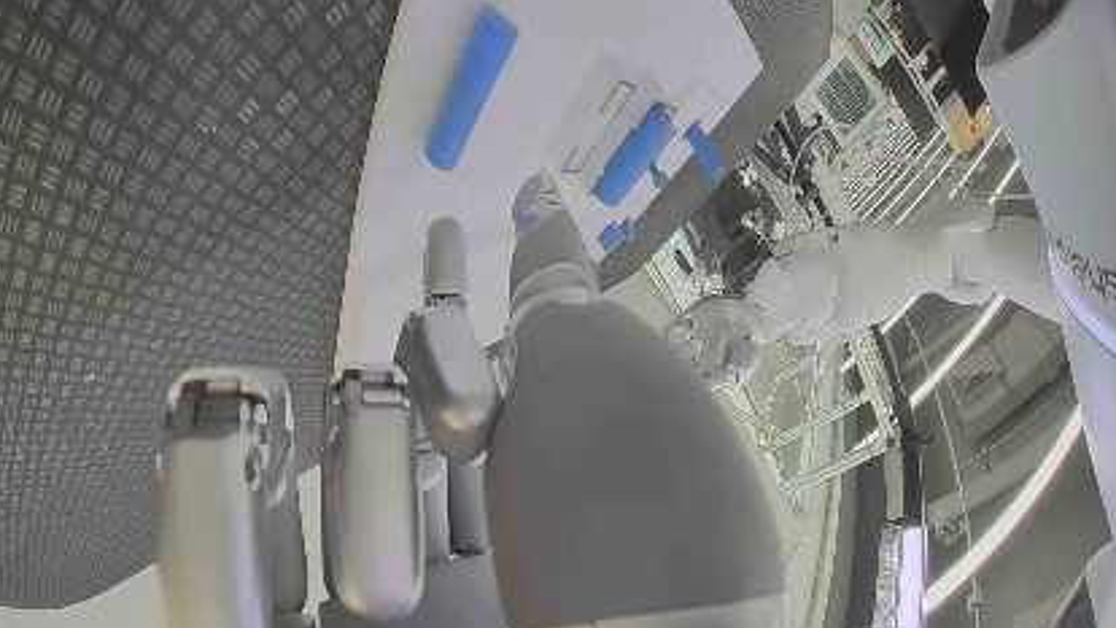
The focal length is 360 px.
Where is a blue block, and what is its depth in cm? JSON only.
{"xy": [634, 149], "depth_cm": 20.2}
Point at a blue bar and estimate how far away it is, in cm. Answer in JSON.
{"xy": [473, 84], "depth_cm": 11.0}
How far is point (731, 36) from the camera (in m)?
0.205
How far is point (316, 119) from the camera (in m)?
0.104
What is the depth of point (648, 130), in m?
0.191
